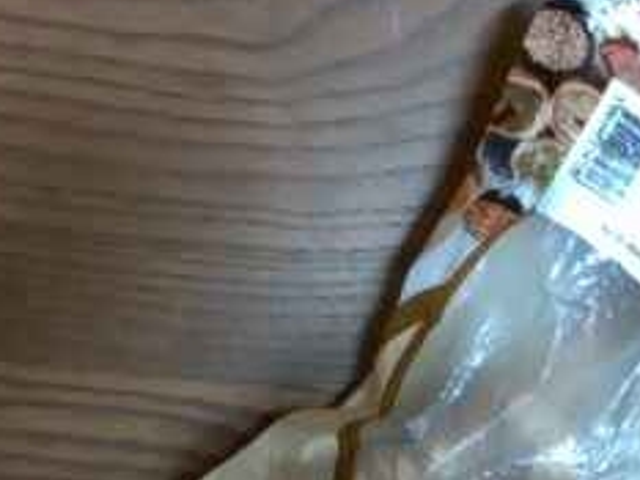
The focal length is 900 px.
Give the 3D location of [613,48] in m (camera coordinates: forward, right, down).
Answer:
(0.227, 0.074, -0.048)

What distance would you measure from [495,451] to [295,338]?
7.3 centimetres

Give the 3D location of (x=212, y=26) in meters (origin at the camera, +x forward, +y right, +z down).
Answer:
(0.262, -0.030, -0.060)

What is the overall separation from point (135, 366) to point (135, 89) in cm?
7.9

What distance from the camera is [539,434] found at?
213 millimetres

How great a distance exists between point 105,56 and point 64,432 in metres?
0.11

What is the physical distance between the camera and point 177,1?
10.31 inches

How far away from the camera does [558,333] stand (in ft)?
0.71

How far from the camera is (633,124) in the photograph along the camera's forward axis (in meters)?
0.22

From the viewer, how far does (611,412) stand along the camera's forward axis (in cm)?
21.6

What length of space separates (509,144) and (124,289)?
11.5 cm

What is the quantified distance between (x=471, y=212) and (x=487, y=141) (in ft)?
0.06

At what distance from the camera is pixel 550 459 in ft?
0.70

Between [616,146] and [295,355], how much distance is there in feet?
0.35

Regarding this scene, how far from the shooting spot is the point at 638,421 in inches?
8.53

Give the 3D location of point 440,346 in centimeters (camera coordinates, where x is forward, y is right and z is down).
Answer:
(22.4, 3.1, 2.7)

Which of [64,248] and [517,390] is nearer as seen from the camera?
[517,390]

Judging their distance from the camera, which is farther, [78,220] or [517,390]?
[78,220]

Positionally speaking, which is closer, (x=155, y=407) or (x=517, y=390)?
(x=517, y=390)

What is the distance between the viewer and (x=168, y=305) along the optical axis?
0.851 ft

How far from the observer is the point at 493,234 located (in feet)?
0.73
